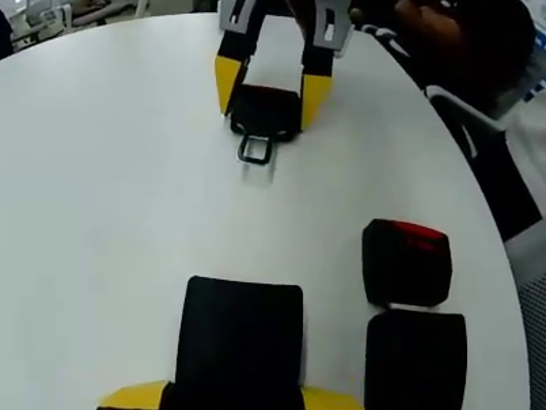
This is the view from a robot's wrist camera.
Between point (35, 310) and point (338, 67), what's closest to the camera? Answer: Point (35, 310).
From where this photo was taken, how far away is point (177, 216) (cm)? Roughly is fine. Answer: 17 cm.
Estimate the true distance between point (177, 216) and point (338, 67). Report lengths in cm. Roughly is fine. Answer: 29 cm.
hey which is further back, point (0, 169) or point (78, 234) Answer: Point (0, 169).
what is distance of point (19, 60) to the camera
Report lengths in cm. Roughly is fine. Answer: 36 cm.
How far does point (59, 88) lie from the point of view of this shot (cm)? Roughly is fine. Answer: 26 cm.
